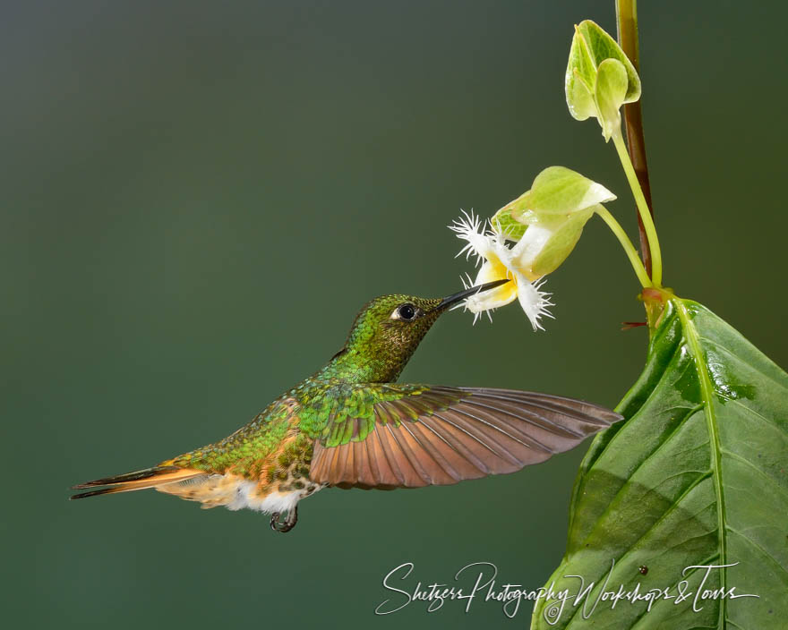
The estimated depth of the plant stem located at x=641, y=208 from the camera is 29.3 centimeters.
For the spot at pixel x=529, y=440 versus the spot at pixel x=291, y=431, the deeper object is the spot at pixel x=291, y=431.
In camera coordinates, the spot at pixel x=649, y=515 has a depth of 27.9 centimeters.
